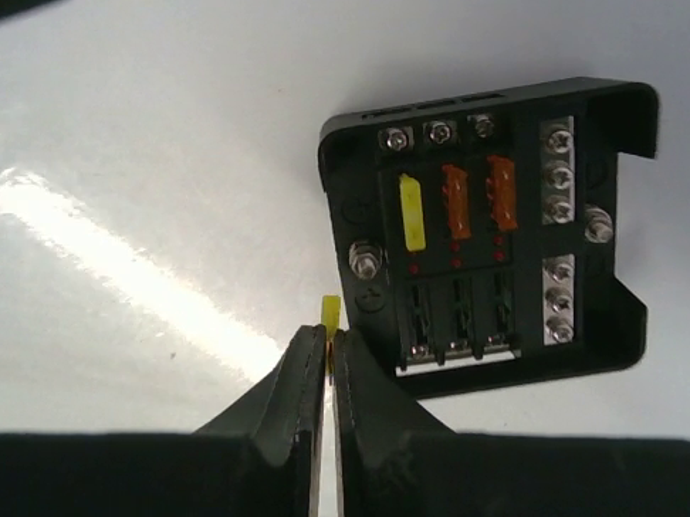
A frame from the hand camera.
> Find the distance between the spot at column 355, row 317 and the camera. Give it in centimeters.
Estimated at 17.2 centimeters.
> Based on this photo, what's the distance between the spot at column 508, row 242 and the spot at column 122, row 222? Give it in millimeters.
Roughly 122 millimeters in a straight line.
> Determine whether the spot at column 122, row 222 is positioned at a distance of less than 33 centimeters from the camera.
yes
